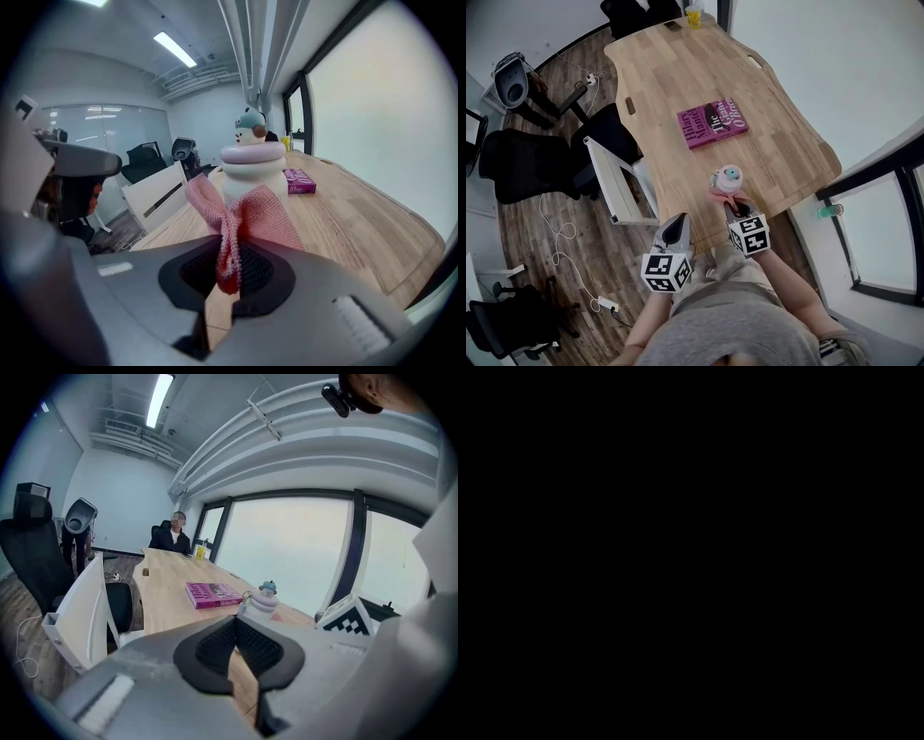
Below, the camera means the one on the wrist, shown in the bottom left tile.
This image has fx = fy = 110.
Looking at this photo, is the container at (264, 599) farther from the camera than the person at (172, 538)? no
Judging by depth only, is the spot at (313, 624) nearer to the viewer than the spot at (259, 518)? yes
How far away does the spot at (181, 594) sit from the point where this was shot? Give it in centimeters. 42
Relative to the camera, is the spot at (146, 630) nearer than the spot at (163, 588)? yes
